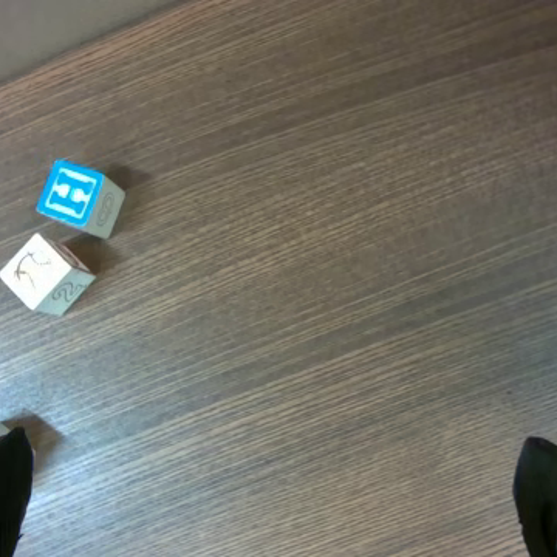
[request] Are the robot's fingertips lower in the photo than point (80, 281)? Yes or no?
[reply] Yes.
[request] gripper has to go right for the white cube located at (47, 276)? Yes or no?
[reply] No
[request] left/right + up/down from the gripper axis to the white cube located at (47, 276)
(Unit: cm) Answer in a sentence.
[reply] The gripper should go 11.8 cm to the left and 3.6 cm down.
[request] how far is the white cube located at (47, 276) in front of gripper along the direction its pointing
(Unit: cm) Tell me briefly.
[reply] Something like 16.3 cm.
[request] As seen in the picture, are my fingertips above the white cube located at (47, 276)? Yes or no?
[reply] No.
